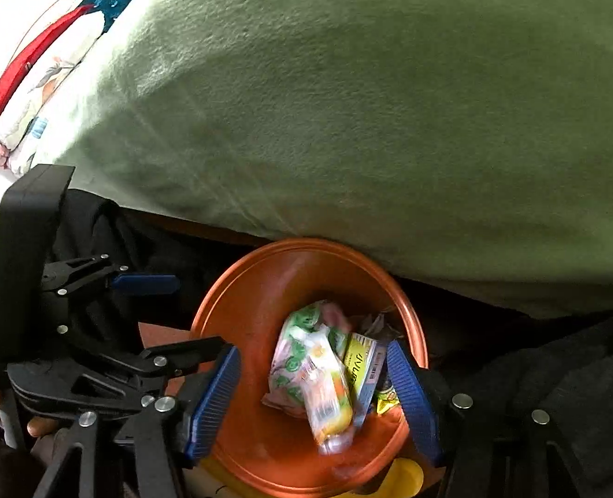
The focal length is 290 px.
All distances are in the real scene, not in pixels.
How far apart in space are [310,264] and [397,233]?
0.394ft

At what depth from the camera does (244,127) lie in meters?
0.125

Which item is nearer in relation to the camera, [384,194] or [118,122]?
[384,194]

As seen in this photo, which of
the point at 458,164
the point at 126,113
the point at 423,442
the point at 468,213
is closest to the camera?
the point at 423,442

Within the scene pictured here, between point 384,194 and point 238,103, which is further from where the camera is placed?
point 384,194

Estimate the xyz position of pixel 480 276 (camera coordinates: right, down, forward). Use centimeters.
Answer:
(10.8, 1.5, 15.3)

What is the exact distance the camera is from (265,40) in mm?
75

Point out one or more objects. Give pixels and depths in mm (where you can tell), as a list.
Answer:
- orange bin (247, 308): 300 mm
- yellow packet (361, 368)
- green bed cover (405, 94): 77 mm

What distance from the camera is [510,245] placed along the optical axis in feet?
0.376

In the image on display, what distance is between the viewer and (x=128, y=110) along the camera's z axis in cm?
13.8

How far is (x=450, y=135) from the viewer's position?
83 mm

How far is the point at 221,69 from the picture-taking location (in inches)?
3.66

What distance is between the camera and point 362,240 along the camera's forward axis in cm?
19.1

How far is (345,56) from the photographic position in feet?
0.239

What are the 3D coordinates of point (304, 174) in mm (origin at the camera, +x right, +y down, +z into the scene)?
(-1, -39, 145)

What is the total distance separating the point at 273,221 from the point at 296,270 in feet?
0.231

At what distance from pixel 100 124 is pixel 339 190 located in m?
0.192

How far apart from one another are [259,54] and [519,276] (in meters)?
0.168
